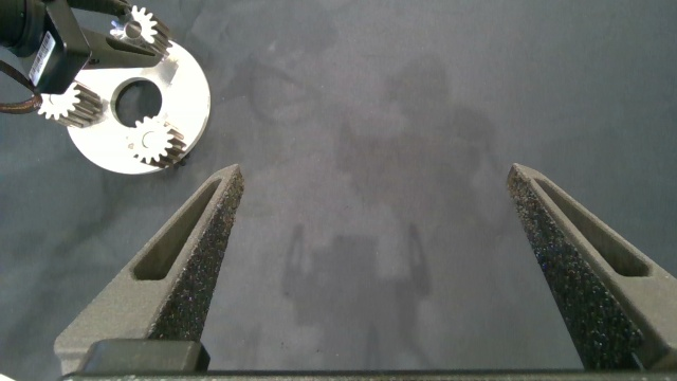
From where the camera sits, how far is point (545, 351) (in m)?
0.304

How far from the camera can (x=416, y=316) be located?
1.016 ft

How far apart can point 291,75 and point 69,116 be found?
20.5 cm

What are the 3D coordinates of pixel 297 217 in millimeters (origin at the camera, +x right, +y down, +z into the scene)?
(-43, 25, 322)

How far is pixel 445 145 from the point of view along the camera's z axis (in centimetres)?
32.8

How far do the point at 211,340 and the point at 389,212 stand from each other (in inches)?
7.89

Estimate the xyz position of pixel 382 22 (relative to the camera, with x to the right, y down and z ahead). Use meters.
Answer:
(0.039, -0.169, 0.343)

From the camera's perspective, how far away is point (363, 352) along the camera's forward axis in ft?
1.006

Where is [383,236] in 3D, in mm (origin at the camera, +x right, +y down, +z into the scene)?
(37, 42, 319)

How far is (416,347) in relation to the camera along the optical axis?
1.006 ft

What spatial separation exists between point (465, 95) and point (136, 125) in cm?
31.2

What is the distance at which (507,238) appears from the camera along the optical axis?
31.7 cm

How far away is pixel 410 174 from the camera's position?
1.067 ft

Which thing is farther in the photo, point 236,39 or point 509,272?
point 236,39

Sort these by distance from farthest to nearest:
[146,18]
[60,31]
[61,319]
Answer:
[61,319]
[146,18]
[60,31]

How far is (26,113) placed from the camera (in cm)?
33.7

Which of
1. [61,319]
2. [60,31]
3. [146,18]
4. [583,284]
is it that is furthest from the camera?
[61,319]

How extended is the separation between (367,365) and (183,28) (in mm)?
373

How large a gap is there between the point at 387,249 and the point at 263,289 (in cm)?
12.0

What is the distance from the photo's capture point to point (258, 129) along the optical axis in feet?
1.091

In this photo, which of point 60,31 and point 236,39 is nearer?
point 60,31
